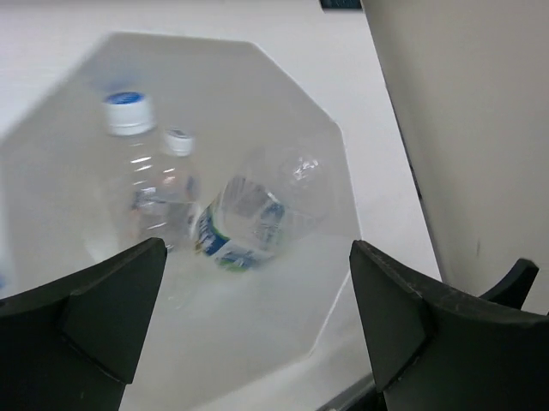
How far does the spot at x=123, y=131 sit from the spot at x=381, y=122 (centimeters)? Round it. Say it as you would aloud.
Fifty-six centimetres
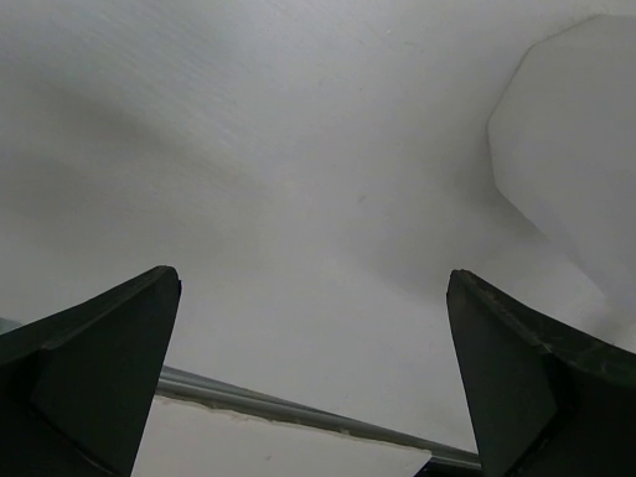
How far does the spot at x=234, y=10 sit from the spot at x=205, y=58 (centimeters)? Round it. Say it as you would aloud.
Three centimetres
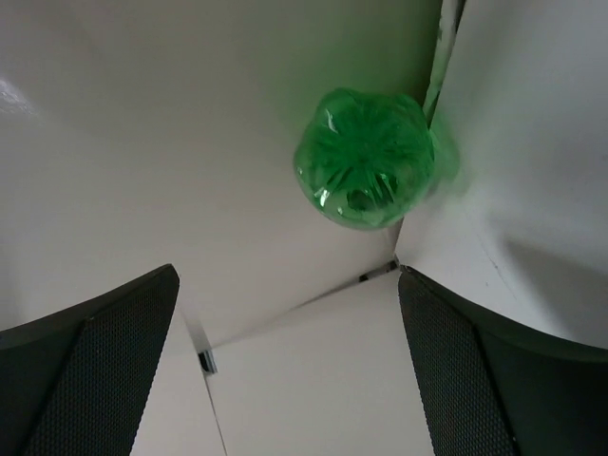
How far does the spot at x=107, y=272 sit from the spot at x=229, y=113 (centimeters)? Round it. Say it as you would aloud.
Seventeen centimetres
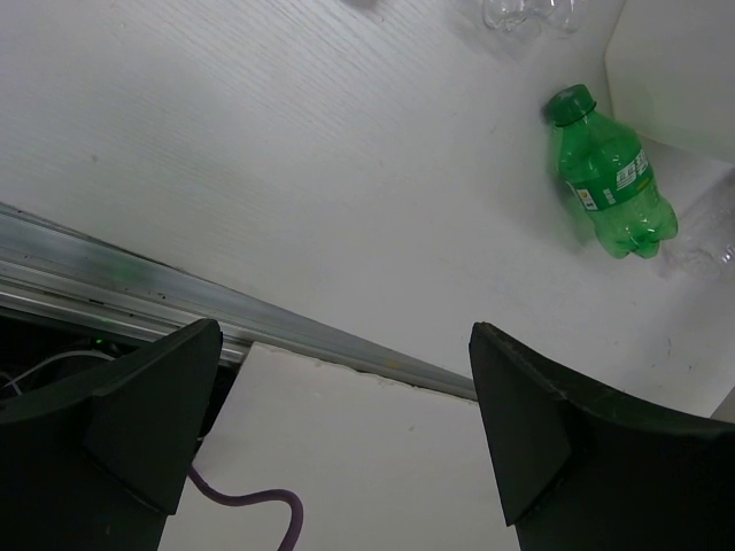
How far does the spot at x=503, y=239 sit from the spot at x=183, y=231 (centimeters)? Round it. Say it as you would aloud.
Twenty-seven centimetres
